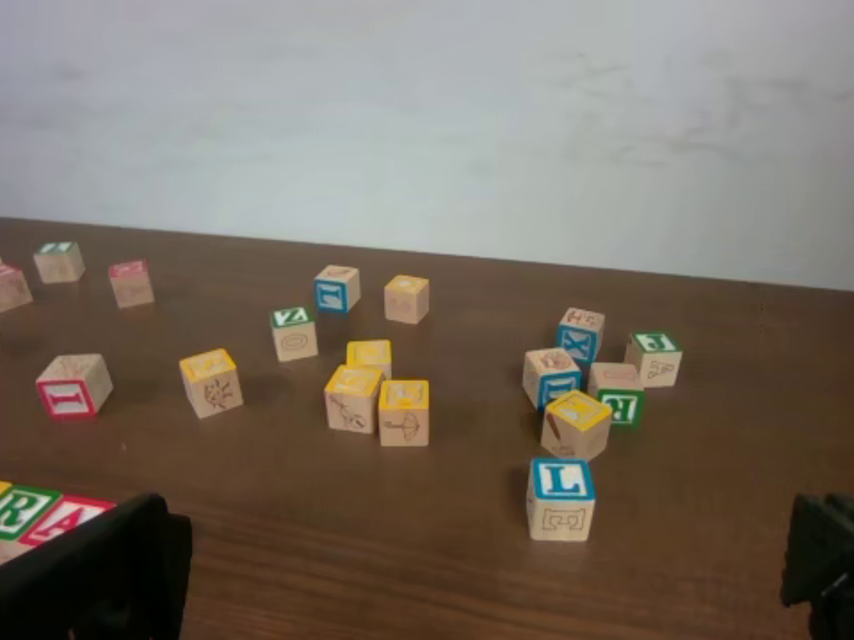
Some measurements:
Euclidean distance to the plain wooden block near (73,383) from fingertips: 14.7 inches
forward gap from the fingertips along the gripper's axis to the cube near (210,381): 10.1 inches
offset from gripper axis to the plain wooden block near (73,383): 9.9 inches left, 4.8 inches down
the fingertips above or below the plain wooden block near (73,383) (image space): below
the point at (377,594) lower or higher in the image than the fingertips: lower
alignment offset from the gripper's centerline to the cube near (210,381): 6.5 inches left, 4.9 inches down
